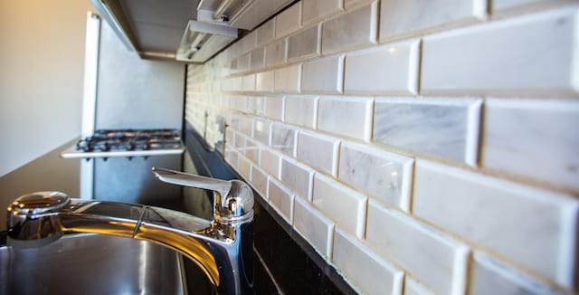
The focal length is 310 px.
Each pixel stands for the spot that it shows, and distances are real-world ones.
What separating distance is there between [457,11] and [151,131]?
255 centimetres

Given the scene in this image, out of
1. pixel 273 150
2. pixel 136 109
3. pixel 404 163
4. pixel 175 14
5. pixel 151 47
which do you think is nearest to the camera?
pixel 404 163

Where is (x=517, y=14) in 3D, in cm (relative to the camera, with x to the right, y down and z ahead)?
(17, -10, 23)

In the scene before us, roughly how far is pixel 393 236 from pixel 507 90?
196 mm

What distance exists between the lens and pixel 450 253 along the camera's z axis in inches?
11.3

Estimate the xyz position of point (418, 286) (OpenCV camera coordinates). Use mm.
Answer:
(134, 145, 324)

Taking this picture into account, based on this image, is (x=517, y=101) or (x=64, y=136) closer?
(x=517, y=101)

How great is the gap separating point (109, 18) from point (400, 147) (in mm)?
1235

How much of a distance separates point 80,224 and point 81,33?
9.82ft

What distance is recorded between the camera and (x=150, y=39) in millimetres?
1492

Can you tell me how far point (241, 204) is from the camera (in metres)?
0.53

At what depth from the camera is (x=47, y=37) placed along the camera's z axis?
272 centimetres

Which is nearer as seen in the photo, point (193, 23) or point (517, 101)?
point (517, 101)

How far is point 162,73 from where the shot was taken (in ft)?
9.00

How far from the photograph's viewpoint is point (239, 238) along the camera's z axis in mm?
535

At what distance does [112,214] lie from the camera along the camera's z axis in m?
0.53

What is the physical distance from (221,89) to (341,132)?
998mm

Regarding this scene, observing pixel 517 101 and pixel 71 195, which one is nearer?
pixel 517 101

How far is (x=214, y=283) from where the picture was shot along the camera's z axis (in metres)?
0.54

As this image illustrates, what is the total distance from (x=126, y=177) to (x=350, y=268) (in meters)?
1.34

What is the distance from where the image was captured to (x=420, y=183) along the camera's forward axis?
32 centimetres

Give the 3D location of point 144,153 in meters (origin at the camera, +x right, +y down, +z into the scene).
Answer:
(-0.82, 0.03, 1.76)

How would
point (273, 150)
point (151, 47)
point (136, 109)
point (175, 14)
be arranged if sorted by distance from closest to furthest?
point (273, 150)
point (175, 14)
point (151, 47)
point (136, 109)
